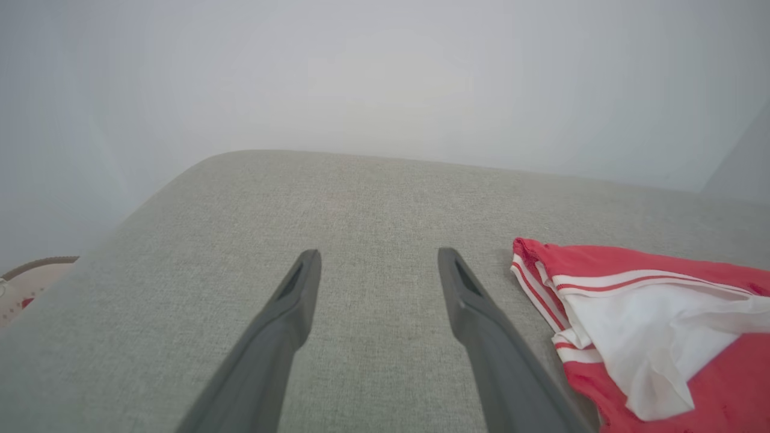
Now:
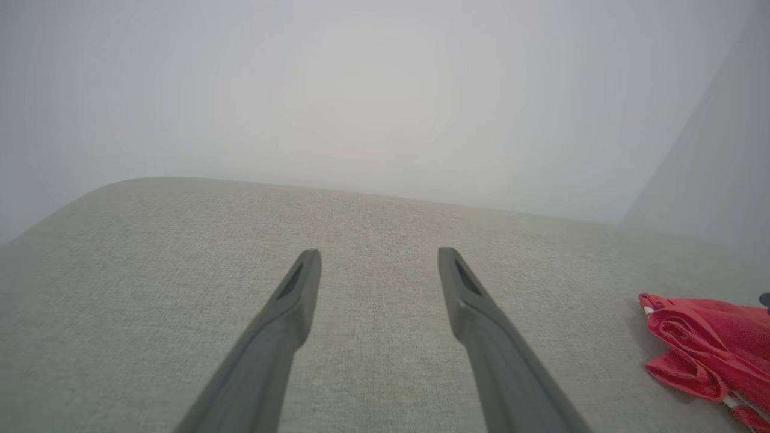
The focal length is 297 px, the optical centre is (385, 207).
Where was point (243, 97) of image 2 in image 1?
[318, 74]
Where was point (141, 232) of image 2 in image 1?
[256, 194]
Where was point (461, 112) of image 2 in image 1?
[530, 78]
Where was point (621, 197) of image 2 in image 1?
[701, 165]
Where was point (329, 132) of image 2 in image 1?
[397, 104]
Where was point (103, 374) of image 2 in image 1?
[260, 299]
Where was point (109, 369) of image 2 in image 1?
[263, 296]
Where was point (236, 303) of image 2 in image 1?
[350, 249]
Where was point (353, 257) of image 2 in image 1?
[441, 215]
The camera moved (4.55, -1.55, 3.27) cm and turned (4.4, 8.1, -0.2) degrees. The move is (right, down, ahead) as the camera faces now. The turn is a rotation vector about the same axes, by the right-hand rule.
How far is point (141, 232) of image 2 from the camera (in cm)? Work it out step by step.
Match in image 1: (256, 194)
Lens distortion: too large to triangulate
Depth by eye ≈ 28.8 cm
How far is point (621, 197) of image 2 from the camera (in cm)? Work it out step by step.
Match in image 1: (701, 165)
Lens distortion: too large to triangulate
Depth by eye ≈ 67.2 cm
